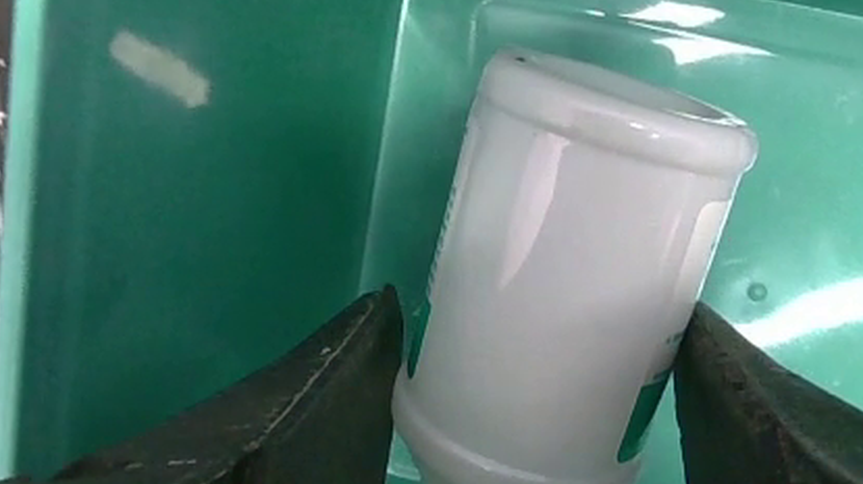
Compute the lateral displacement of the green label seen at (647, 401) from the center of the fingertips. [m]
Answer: 0.018 m to the right
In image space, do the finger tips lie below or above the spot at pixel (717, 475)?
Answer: above
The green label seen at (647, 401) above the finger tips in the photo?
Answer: no
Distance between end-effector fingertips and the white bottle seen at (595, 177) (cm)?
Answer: 4.7 cm
